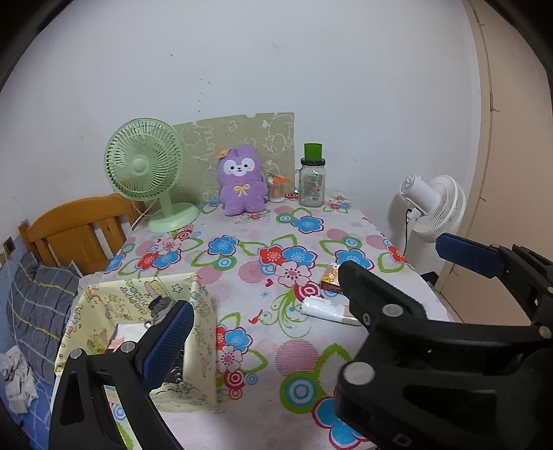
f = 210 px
[request] Poking the green fan so it moves away from the image's vertical centre line: right or left side? Answer in JSON.
[reply] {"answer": "right"}
[request] If the photo is flipped horizontally, on which side of the green fan would the purple plush appear: left or right? Answer in JSON.
[reply] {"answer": "left"}
